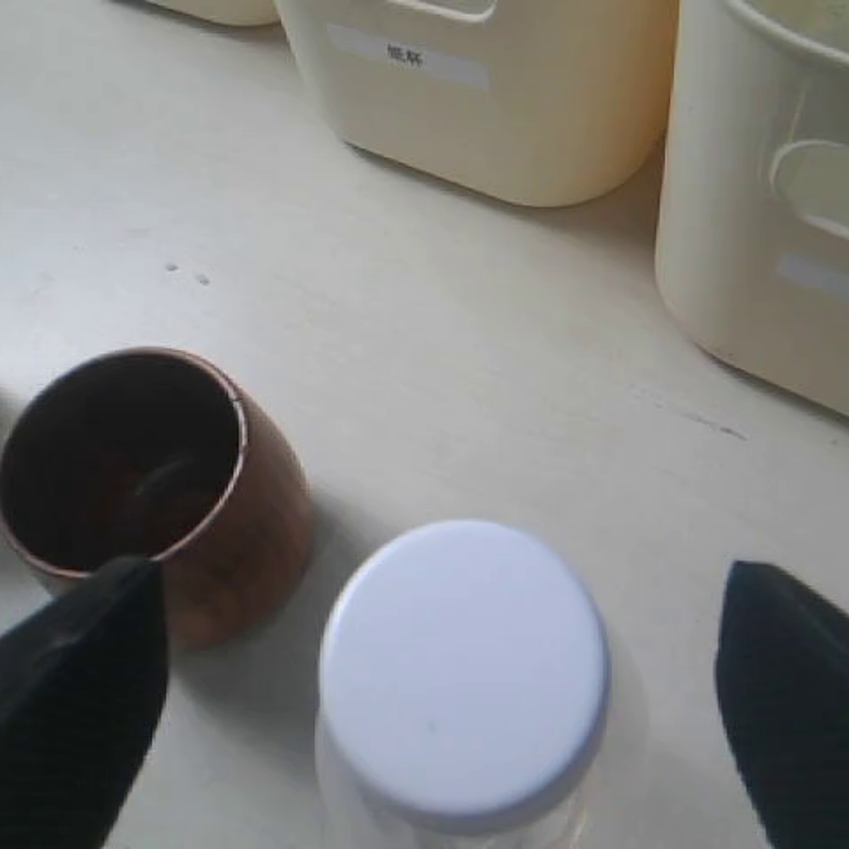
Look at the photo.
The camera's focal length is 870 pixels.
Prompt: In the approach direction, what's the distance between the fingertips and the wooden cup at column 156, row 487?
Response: Around 14.6 cm to go.

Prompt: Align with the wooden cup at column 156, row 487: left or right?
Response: Left, no doubt.

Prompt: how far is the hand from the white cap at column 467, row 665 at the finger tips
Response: Close to 0.8 cm.

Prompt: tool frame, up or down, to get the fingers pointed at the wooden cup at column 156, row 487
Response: It's down.

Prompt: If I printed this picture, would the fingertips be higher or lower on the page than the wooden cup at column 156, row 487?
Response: The fingertips are lower in the picture.

